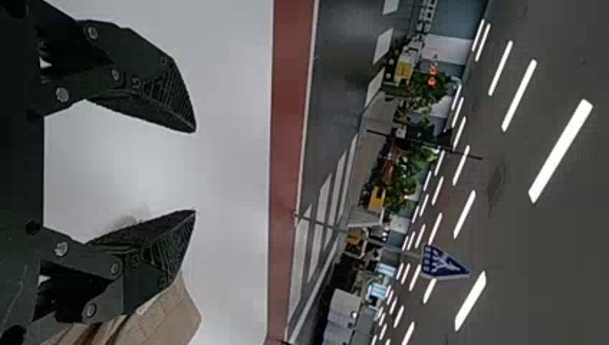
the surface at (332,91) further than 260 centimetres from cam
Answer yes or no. Yes.
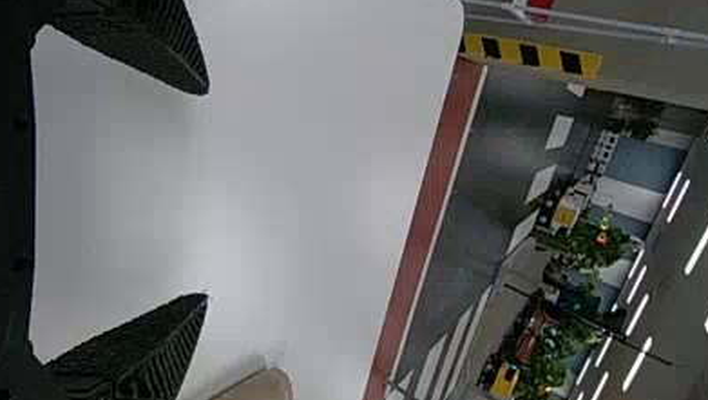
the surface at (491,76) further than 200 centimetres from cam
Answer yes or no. Yes.
